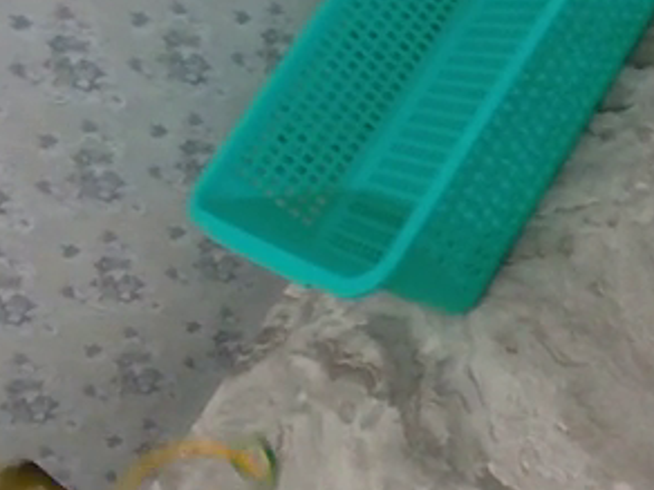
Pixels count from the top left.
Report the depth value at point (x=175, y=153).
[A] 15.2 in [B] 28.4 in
B
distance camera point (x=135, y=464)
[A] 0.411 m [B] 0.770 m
B
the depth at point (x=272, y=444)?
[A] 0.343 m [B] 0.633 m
B
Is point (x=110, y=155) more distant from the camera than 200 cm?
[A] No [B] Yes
A
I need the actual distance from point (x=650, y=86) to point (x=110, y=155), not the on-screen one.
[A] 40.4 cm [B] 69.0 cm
A
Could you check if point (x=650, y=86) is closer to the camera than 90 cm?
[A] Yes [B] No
A
